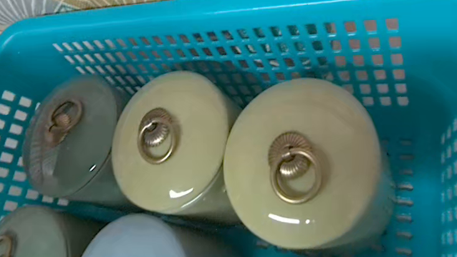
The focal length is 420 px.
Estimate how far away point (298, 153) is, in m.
0.198
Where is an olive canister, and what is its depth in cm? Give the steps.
Pixel: (308, 179)
Opposite edges: (224, 165), (387, 163)
Span in pixels = sqrt((387 - 224)**2 + (165 - 163)**2) = 163 px
Real span ~ 8.1 cm
Distance = focal length * real span / span in pixels = 420 * 8.1 / 163 = 20.9 cm
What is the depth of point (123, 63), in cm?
31.2
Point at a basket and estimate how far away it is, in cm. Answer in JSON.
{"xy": [421, 38], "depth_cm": 21.6}
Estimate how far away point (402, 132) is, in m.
0.276
